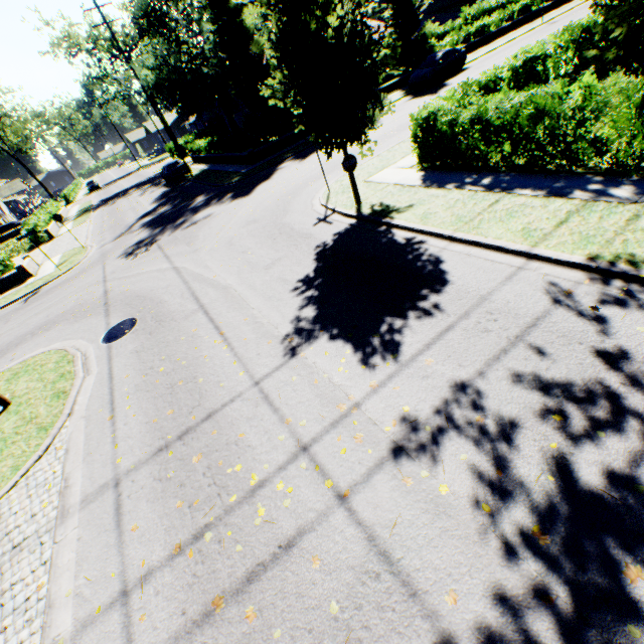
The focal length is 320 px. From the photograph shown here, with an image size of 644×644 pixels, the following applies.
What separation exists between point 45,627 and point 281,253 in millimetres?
8762

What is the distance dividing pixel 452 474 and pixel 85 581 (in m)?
4.88

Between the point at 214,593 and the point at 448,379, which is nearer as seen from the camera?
the point at 214,593

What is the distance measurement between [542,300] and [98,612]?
24.5 ft

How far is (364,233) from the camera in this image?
30.1ft

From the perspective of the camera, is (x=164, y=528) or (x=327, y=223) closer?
(x=164, y=528)

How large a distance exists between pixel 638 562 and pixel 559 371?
6.84 feet

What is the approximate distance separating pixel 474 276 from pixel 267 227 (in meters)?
8.27

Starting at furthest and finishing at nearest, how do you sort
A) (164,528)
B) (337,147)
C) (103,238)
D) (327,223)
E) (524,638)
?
(103,238) > (327,223) > (337,147) > (164,528) > (524,638)

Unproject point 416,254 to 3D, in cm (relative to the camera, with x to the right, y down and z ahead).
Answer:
(219, -158, 750)

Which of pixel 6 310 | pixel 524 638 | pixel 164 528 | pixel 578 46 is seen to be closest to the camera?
pixel 524 638

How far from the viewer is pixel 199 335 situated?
312 inches

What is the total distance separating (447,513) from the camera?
3449mm

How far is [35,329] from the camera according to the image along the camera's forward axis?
12.3 metres

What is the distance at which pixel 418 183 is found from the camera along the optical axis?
10.4 m

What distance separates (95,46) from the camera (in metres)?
40.1

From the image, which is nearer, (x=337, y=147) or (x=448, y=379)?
(x=448, y=379)

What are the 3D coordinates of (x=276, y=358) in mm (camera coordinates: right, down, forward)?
(-896, 719, 6301)

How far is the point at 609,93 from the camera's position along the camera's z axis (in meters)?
6.34

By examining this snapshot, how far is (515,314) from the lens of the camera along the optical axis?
518 centimetres

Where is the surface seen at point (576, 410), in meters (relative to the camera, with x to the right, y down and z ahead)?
(3.00, 1.04, 3.80)

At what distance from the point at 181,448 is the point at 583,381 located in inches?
233

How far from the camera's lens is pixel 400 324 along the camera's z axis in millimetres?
5871
